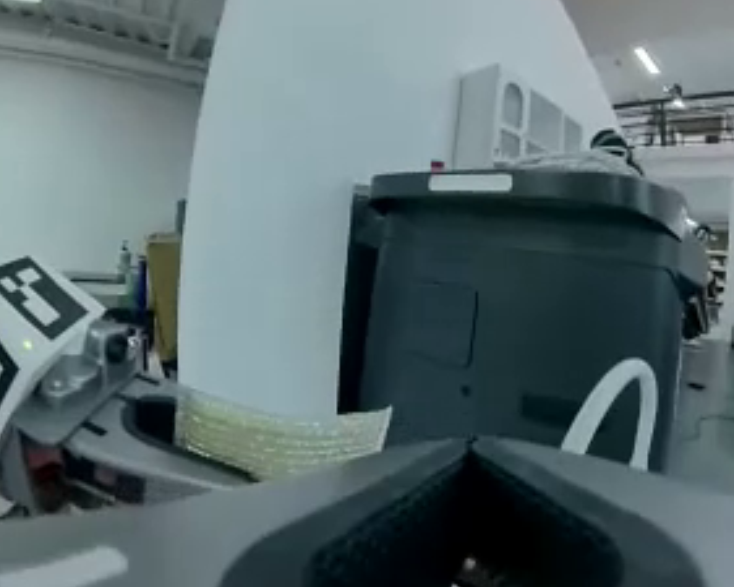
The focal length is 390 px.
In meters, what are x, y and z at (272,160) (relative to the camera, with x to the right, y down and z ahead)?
(-0.149, -0.198, 0.594)

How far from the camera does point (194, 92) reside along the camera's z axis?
339.1 cm

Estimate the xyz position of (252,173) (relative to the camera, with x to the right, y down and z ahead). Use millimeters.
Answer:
(-176, -175, 585)

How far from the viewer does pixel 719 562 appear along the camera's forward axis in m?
0.041

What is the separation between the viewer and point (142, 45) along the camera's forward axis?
2.916 meters

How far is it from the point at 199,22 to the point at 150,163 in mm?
1378

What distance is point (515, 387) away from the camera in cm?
50.3

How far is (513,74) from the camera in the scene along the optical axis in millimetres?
1702

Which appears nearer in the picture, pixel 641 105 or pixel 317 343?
pixel 317 343

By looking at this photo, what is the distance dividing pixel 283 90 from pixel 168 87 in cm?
351.5

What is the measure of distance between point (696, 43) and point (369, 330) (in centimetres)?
584.1

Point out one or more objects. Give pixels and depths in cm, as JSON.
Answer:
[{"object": "scrubber", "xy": [278, 431], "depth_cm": 21.5}, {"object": "dark bin", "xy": [526, 285], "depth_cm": 48.9}]

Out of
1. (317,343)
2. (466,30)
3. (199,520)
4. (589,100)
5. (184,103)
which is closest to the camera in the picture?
(199,520)

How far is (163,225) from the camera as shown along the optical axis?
3.484m

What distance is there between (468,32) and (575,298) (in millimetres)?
1896

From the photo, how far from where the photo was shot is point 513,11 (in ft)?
6.209

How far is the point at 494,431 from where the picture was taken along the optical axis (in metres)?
0.524
